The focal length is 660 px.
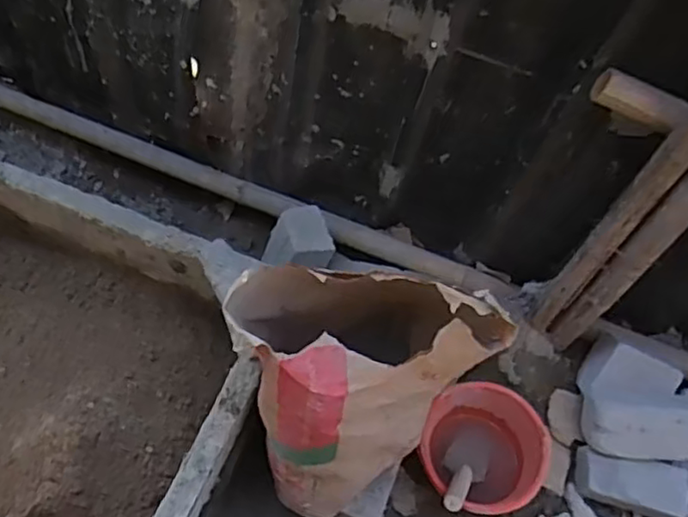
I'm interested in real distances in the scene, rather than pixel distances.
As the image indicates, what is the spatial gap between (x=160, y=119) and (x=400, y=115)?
0.577 m

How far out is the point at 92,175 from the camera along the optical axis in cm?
166.4

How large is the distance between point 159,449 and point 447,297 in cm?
60.5

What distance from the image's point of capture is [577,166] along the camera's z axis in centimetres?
129.1

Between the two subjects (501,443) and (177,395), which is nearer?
(177,395)

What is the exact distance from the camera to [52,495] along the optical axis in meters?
1.042

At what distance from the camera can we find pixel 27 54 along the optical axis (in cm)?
158.5

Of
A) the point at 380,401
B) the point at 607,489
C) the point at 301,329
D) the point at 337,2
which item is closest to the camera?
the point at 380,401

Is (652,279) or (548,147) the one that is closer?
(548,147)

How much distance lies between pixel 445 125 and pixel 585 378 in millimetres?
614

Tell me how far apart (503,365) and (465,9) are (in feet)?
2.403

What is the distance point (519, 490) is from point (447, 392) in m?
0.225

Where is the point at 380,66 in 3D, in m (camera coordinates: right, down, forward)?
(0.070, -0.375, 1.305)

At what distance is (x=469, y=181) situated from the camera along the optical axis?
1450 mm

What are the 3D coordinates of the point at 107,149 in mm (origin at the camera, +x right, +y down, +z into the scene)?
(-620, -287, 1685)

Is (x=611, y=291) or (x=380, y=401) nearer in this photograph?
(x=380, y=401)

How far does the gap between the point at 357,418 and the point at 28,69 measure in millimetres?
1285

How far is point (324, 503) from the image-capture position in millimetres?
1167

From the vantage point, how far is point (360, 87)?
136.1cm

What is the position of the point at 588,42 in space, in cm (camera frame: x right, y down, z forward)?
(38.6, -34.2, 108.9)

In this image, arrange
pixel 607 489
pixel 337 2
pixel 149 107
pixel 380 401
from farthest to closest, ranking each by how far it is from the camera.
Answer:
pixel 149 107 → pixel 607 489 → pixel 337 2 → pixel 380 401

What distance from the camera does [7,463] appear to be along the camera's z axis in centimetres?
108.3

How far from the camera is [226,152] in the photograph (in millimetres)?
1537
